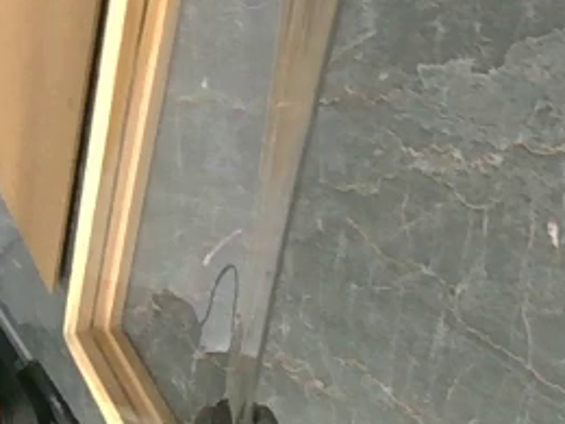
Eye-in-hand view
Which one is closer to the lens, the surface at column 327, row 364 or the surface at column 137, row 422, in this image? The surface at column 327, row 364
Which one is closer to the lens, the surface at column 3, row 420 or the surface at column 403, row 331, in this image? The surface at column 403, row 331
From the surface at column 327, row 364, how far is the surface at column 331, row 57? 93 mm
What's the z-distance of the surface at column 331, row 57 from the camera? 282 mm
Straight-line distance, the surface at column 433, row 288 to the surface at column 137, row 422? 188 mm
how far is the surface at column 3, row 420 from the surface at column 437, row 146 in real life 442 mm
What's the range from the camera to the surface at column 433, row 288? 249 mm
